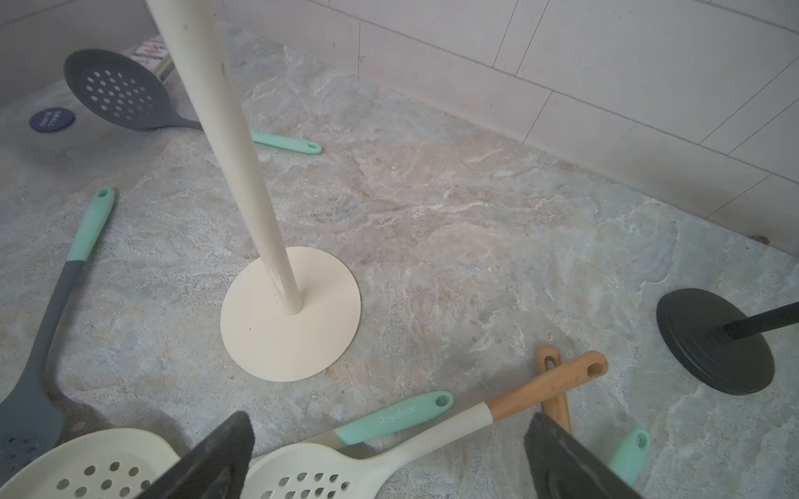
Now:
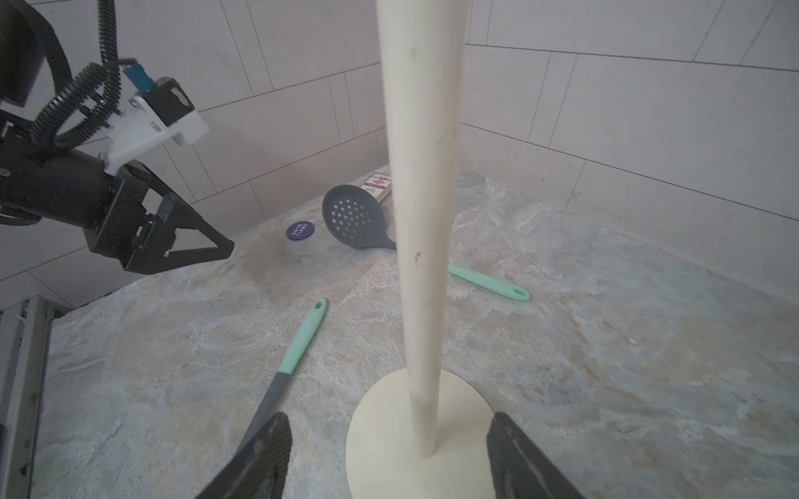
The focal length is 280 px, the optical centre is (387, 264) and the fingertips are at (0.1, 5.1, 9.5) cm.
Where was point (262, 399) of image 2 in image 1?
[54, 291]
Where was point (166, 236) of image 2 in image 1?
out of view
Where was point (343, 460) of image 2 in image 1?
[166, 307]
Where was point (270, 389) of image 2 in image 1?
[60, 279]
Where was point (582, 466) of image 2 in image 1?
[355, 250]
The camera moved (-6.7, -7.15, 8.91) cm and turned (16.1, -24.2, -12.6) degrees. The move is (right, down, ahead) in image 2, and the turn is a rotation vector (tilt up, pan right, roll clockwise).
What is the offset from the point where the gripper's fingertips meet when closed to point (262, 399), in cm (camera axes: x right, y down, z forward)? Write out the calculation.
Match in image 1: (54, 291)
Lens distortion: small, but non-square pixels can throw off triangulation
Depth ~ 28.8 cm
Right of the camera ~ -12.7 cm
Down from the camera ~ 13.0 cm
Offset = (right, down, depth) - fingertips = (-12.7, 13.0, 28.8) - (0.1, 5.1, 9.5) = (-12.8, 7.9, 19.3) cm
If I closed now, would that point be between the fingertips? no
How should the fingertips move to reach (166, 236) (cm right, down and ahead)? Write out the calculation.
Match in image 1: out of view, so can't triangulate
Depth ~ 25.7 cm
Right of the camera ~ -20.2 cm
Down from the camera ~ -2.4 cm
Offset = (right, down, depth) - fingertips = (-20.2, -2.4, 25.7) - (0.1, 5.1, 9.5) = (-20.3, -7.5, 16.2) cm
If I closed now, would that point be between the fingertips? no
